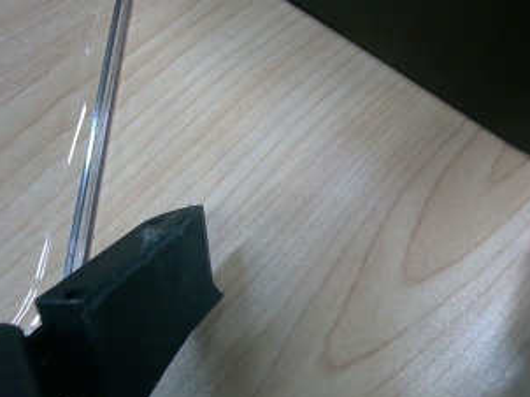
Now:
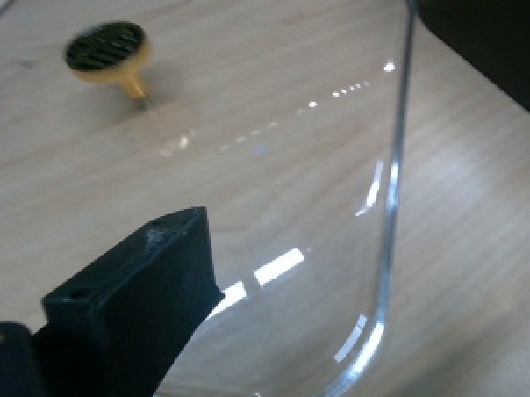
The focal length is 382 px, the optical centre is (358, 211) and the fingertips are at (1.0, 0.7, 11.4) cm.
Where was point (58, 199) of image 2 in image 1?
out of view
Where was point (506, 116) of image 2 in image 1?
[259, 8]
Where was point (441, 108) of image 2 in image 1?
[178, 10]
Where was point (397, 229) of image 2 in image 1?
[105, 171]
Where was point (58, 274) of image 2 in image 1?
out of view
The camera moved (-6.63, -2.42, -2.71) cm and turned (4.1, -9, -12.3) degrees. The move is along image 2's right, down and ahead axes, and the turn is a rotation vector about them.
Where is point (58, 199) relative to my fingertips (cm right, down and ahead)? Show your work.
In image 1: out of view, so can't triangulate
Estimated depth ≈ 16.0 cm
Right of the camera = (x − centre x) × depth / focal length = (58 − 358) × 16.0 / 382 = -12.6 cm
Down from the camera = (y − centre y) × depth / focal length = (199 − 211) × 16.0 / 382 = -0.5 cm
Offset = (right, down, depth) − fingertips = (-12.6, -0.5, 16.0) − (1.0, 0.7, 11.4) = (-13.6, -1.2, 4.6) cm
Between the fingers? no
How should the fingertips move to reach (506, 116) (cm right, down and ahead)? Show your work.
In image 1: (259, 8)
Lens distortion: small
With the camera's turn undone = (259, 8) rotated by (-4.1, 9, 12.3) degrees = (363, 36)
Shift in x = 363 − 506 = -143 px
Pixels from centre = 363 − 358 = 5 px
Depth = (focal length × move right − pixels from centre × move ahead) / shift = (382 × (-6.63) − 5 × (-2.71)) / (-143) = (-2532.66 − (-13.55)) / (-143) = -2519.11 / (-143) = 17.6 cm
Right of the camera = (x − centre x) × depth / focal length = (506 − 358) × 17.6 / 382 = 6.8 cm
Down from the camera = (y − centre y) × depth / focal length = (116 − 211) × 17.6 / 382 = -4.4 cm
Offset = (right, down, depth) − fingertips = (6.8, -4.4, 17.6) − (1.0, 0.7, 11.4) = (5.8, -5.1, 6.2) cm
Between the fingers? no
